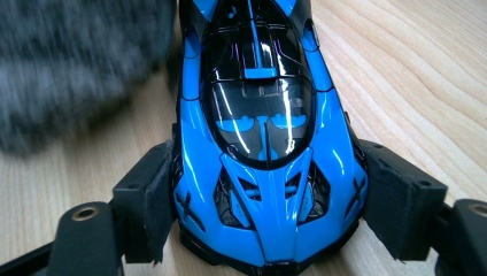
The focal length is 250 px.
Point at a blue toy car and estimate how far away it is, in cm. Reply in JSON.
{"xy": [271, 181], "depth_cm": 7.2}
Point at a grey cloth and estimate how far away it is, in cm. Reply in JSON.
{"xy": [83, 46], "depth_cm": 9.3}
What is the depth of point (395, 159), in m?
0.07
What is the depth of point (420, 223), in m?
0.06
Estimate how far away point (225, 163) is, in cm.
7.4
